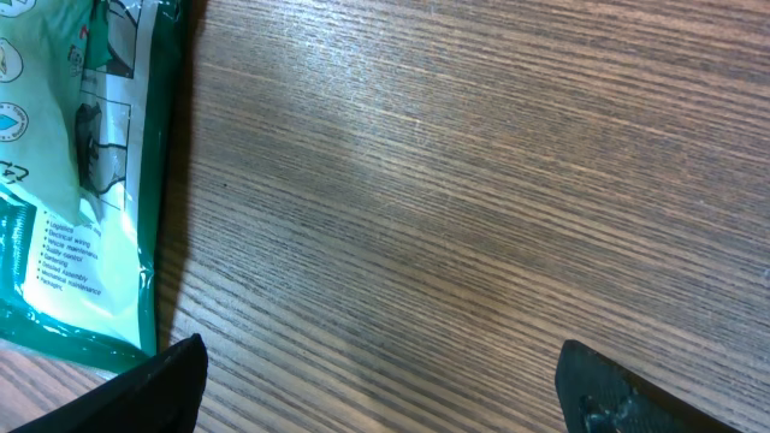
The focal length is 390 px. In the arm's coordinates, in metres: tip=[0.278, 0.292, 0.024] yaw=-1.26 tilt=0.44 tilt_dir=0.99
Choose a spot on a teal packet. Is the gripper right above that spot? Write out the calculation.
Teal packet: at (76, 268)
Where the gripper would land: (412, 312)
Gap right in the picture: about -0.139 m
Gap up in the picture: about 0.006 m
Picture right, in the arm's axes = (cos(yaw), sin(yaw)) = (cos(-1.26), sin(-1.26)) = (0.306, -0.952)
Picture up, in the arm's axes = (-sin(yaw), cos(yaw)) = (0.952, 0.306)
Move = gap right * picture right + gap up * picture up = -0.139 * (0.306, -0.952) + 0.006 * (0.952, 0.306) = (-0.037, 0.134) m
New position = tip + move = (0.278, 0.292) + (-0.037, 0.134) = (0.241, 0.426) m
Distance to move = sqrt((-0.037)^2 + 0.134^2) = 0.139 m
Lined up (within 0.02 m)? 0.139 >= 0.02, so no
